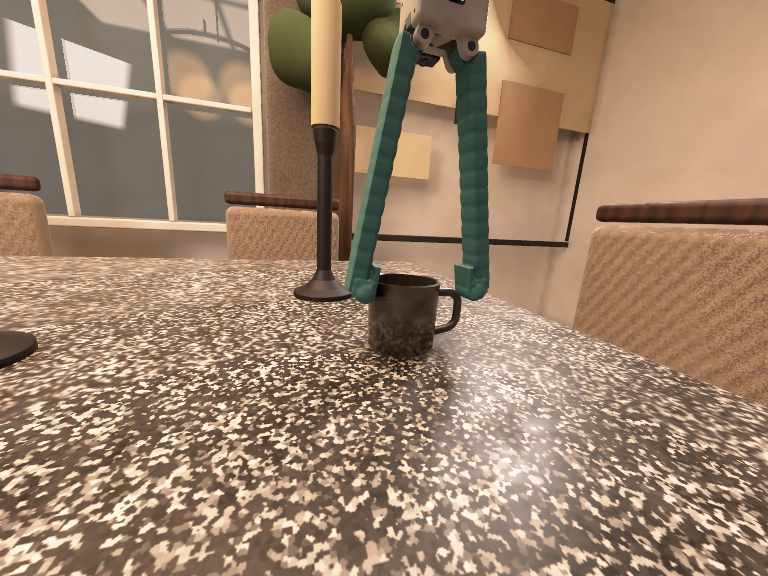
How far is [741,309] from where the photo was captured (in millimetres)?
679

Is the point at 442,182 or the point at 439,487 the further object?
the point at 442,182

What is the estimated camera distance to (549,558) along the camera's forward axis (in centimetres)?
15.1

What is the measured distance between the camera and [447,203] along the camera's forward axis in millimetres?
2334

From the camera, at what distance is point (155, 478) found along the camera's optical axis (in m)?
0.183

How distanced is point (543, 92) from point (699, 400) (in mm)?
2576

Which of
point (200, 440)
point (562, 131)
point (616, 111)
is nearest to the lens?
point (200, 440)

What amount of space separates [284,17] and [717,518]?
6.108 feet

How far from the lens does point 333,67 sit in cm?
52.8

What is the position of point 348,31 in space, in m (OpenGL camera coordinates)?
(-0.183, 1.323, -1.527)

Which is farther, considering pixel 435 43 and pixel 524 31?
pixel 524 31

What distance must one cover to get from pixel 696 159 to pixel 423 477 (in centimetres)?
256.0

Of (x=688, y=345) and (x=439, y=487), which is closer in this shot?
(x=439, y=487)

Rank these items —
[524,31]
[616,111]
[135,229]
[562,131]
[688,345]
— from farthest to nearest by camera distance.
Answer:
[562,131], [616,111], [524,31], [135,229], [688,345]

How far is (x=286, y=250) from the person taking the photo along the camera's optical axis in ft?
4.986

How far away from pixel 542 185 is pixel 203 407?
292.1 cm

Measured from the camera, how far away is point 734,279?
689 millimetres

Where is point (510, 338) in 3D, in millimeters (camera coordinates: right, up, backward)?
(191, -76, -447)

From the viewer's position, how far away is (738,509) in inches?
7.26

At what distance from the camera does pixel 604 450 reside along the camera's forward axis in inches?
8.97

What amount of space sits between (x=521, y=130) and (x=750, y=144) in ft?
3.880

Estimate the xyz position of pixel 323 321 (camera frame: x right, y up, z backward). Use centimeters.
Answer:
(-9.7, -5.4, -47.5)

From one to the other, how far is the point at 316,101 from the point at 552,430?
602mm
